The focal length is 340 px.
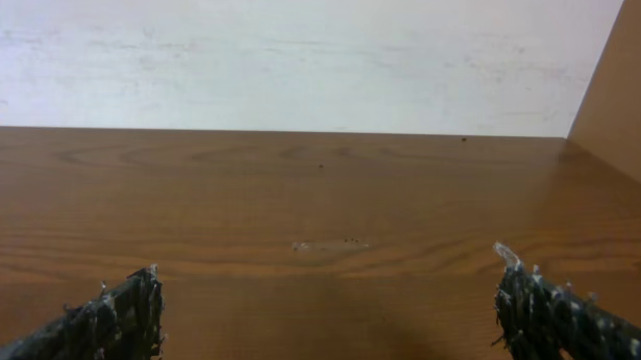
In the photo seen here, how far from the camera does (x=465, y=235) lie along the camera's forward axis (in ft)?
1.27

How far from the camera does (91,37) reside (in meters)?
0.50

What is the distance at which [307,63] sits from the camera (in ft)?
1.80

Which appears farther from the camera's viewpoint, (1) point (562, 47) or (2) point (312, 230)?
(1) point (562, 47)

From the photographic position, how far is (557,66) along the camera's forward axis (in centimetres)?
59.4

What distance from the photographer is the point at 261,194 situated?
1.430 feet

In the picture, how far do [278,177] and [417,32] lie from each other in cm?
32.7

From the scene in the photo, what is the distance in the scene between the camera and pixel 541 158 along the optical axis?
0.58 m

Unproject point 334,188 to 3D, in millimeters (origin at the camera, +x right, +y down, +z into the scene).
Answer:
(18, 12, 457)

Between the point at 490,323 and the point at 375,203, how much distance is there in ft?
0.62

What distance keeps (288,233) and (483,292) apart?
203 millimetres

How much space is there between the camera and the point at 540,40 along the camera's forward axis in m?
0.57

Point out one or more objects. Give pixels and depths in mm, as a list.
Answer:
- plain white wall (303, 55): 543 mm

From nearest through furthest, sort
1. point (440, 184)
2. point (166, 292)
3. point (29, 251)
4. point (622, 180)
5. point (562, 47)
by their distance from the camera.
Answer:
1. point (166, 292)
2. point (29, 251)
3. point (440, 184)
4. point (622, 180)
5. point (562, 47)

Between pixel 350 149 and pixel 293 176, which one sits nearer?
pixel 293 176

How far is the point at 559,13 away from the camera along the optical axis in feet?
1.81

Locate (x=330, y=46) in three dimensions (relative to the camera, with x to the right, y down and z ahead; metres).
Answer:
(0.017, -0.215, 0.540)

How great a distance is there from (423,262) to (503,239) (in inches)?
4.40
